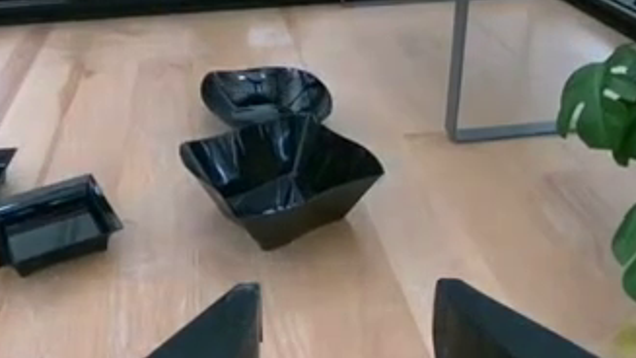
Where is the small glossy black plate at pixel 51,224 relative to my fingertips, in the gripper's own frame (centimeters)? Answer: 13.0 centimeters to the left; 7.5 centimeters down; 21.2 centimeters forward
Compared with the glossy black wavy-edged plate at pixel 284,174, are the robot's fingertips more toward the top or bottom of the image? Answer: bottom
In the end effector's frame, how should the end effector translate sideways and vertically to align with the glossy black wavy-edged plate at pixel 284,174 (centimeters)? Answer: 0.6 centimeters to the left; 6.3 centimeters down
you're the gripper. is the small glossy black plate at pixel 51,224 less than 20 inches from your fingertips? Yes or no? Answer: yes
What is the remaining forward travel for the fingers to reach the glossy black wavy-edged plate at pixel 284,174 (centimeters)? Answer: about 25.8 centimeters
